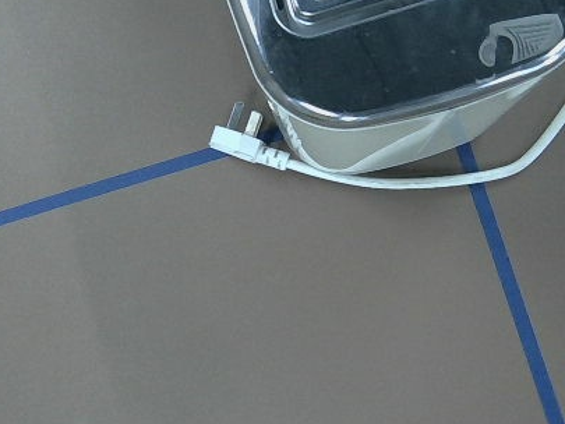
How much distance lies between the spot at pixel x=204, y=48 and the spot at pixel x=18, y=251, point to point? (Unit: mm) around 195 mm
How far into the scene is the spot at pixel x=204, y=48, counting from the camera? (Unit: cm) around 45.8 cm
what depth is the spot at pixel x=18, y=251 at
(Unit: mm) around 457 mm
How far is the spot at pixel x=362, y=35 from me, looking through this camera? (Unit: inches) around 10.5 in
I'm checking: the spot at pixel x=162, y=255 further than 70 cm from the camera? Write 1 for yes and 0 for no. 0
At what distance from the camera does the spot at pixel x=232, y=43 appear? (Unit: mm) around 456 mm
